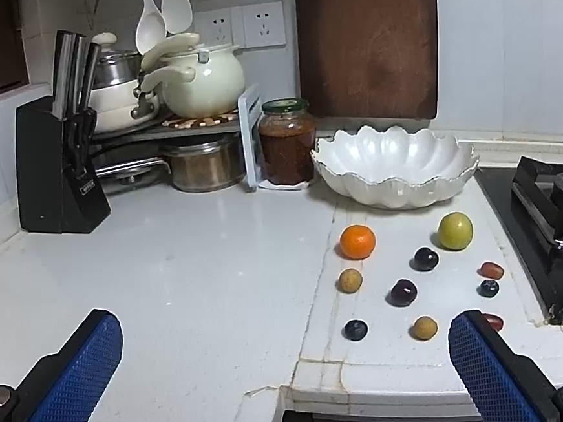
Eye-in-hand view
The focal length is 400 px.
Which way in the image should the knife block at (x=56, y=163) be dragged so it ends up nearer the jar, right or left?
Right
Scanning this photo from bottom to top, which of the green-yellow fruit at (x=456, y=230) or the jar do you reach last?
The jar
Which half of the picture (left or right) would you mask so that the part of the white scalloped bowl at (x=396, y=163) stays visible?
Left
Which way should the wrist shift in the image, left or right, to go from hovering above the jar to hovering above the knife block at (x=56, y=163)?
Left
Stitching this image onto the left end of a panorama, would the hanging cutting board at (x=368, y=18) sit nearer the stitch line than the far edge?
Yes
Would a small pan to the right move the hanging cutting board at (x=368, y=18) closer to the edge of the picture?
No
